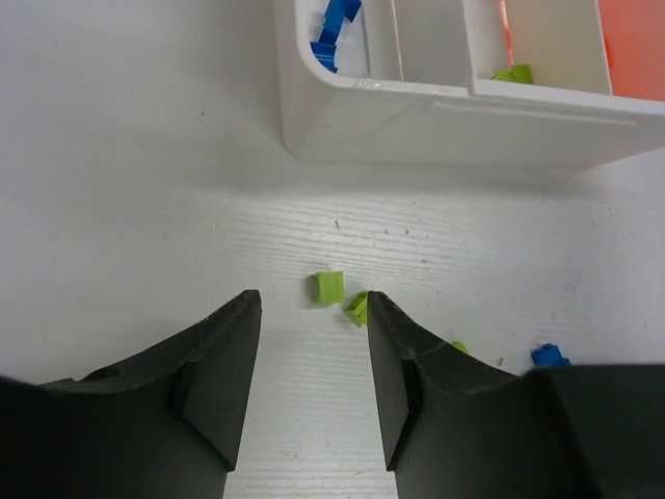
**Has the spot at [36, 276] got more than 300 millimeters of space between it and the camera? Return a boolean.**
false

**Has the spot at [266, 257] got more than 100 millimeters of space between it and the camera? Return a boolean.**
true

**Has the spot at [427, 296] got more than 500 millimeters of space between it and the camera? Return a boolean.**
false

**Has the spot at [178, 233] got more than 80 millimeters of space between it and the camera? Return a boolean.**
true

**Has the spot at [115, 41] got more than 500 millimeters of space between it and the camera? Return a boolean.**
false

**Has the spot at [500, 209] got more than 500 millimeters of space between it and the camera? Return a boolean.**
false

